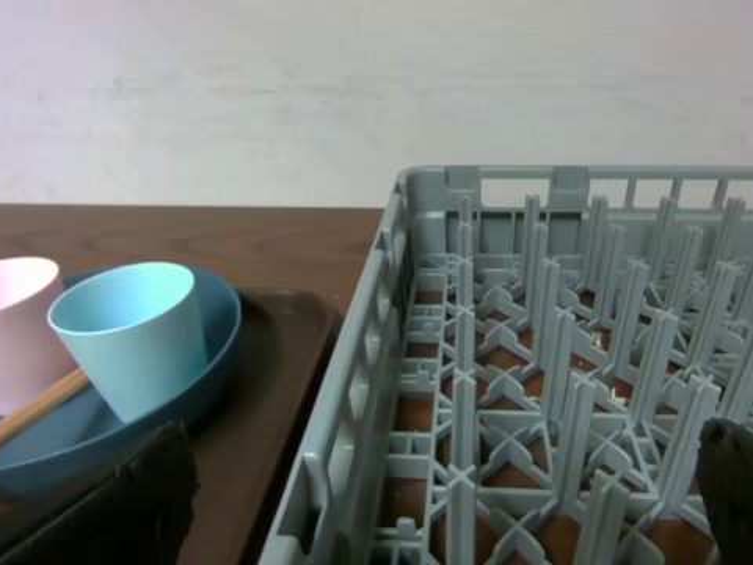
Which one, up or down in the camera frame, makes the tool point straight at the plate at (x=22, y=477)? down
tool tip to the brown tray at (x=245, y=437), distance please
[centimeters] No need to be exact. 26
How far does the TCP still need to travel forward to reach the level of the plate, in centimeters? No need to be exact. 11
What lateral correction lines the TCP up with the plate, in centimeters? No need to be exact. 20 left
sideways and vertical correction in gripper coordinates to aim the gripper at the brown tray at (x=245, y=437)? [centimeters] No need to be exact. 12 left / 15 down
